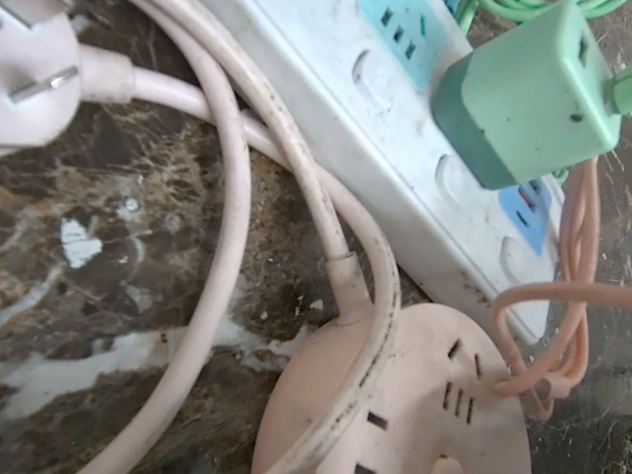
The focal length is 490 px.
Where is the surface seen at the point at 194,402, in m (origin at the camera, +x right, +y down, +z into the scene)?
(-0.031, 0.040, 0.126)

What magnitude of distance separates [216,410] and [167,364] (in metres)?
0.018

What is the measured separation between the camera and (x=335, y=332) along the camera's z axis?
0.139m

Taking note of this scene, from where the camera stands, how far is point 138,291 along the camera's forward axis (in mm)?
123

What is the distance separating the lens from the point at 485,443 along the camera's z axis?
0.503 feet

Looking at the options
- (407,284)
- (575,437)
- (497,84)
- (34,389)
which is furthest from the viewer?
(575,437)

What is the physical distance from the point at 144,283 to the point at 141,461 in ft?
0.131

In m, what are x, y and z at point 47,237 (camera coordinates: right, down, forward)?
(-0.060, 0.001, 0.113)

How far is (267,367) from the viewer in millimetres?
141

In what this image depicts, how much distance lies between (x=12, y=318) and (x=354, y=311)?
3.21 inches

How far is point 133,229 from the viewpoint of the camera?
12.6 centimetres

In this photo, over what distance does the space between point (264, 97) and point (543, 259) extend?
13.0 centimetres

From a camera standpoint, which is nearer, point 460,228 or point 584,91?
point 584,91

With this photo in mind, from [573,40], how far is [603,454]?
0.234 m

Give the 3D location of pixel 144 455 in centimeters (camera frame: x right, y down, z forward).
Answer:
(-4.1, 4.9, 11.6)

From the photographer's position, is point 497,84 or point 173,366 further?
point 497,84

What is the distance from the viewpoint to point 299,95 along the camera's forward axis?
0.457 feet

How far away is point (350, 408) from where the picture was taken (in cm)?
10.9

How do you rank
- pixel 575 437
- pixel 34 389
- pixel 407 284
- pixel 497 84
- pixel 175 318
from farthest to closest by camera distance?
1. pixel 575 437
2. pixel 407 284
3. pixel 497 84
4. pixel 175 318
5. pixel 34 389

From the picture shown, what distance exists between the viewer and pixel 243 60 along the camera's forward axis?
0.438ft

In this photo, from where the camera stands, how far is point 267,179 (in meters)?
0.155

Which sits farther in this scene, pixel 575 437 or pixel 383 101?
pixel 575 437

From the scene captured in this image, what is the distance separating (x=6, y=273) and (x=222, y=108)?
6.3 cm
